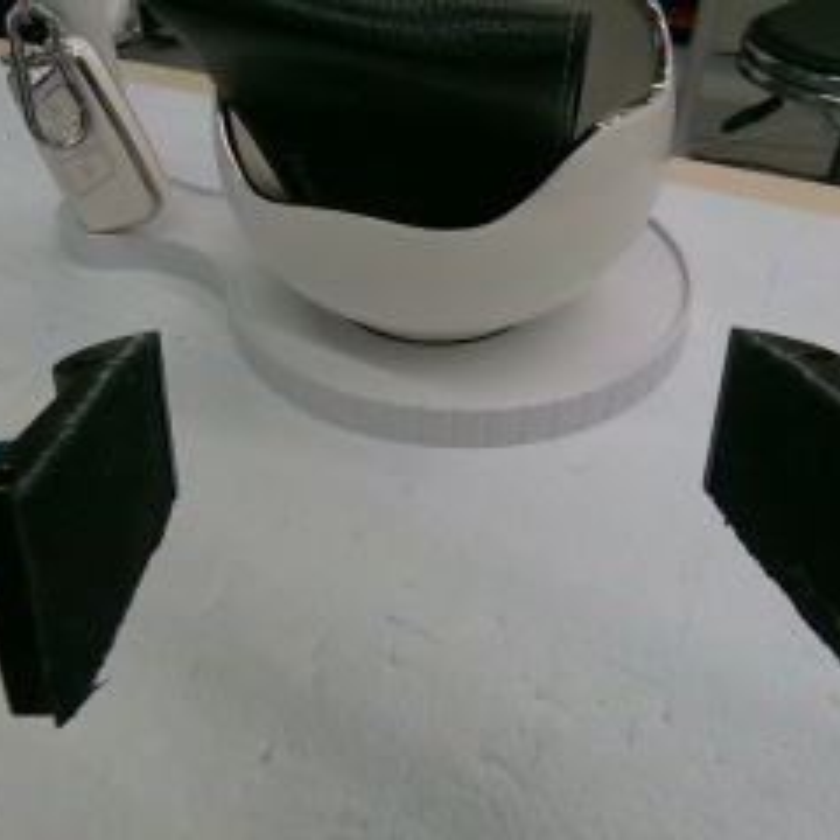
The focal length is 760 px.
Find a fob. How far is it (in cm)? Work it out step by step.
Pixel: (96, 148)
Edges: (50, 57), (135, 226)
Size in pixels = √((135 - 50)² + (226 - 57)²) = 189 px
True size ≈ 6.8 cm
Depth = focal length × true size / size in pixels = 760 × 6.8 / 189 = 27.3 cm
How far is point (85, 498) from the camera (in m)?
0.086
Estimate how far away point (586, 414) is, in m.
0.228
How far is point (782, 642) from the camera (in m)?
0.176
